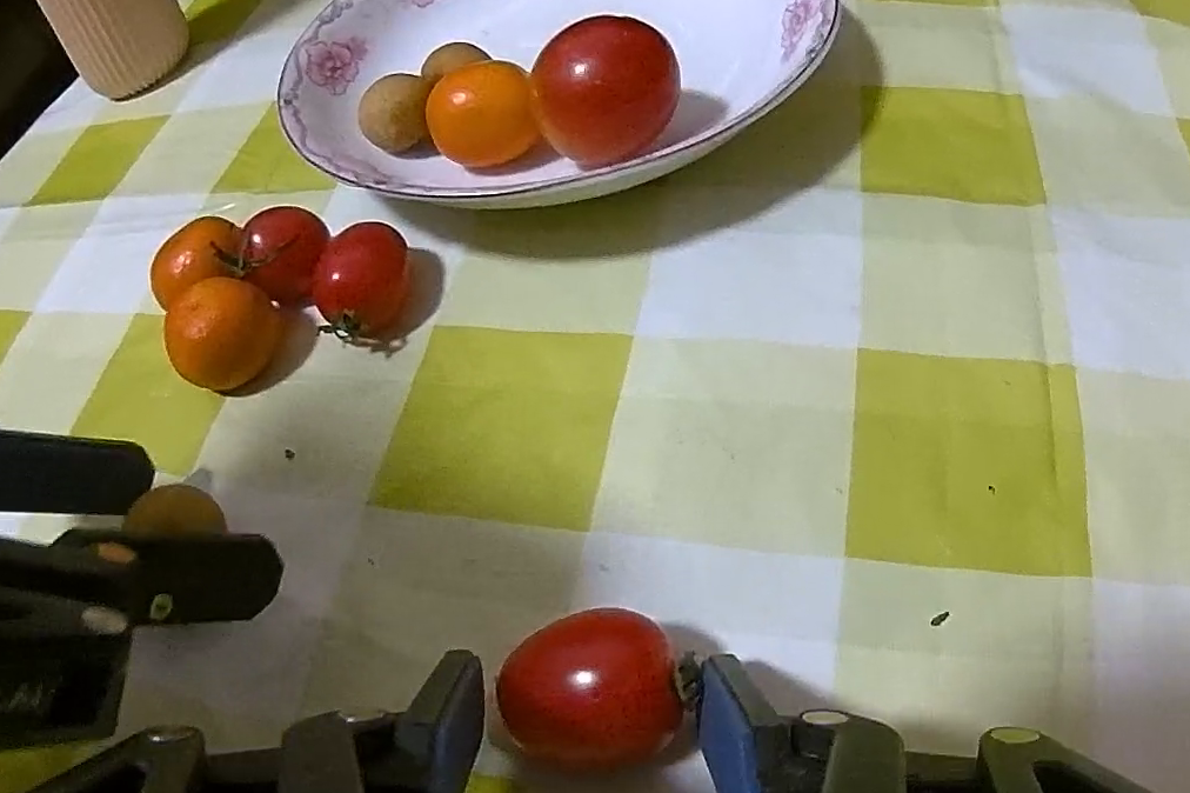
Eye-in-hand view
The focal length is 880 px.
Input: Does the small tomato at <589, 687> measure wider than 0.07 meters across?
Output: No.
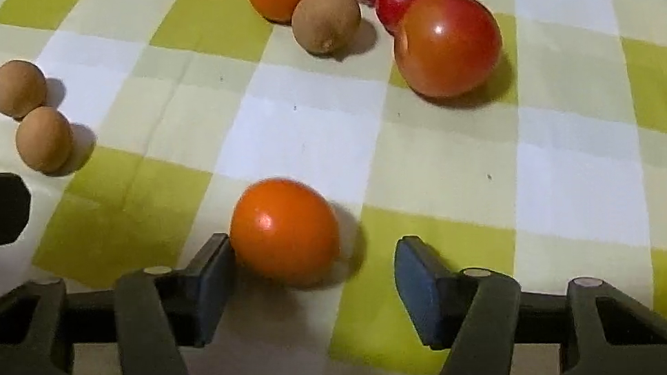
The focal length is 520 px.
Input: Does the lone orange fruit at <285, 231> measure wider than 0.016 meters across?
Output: Yes.
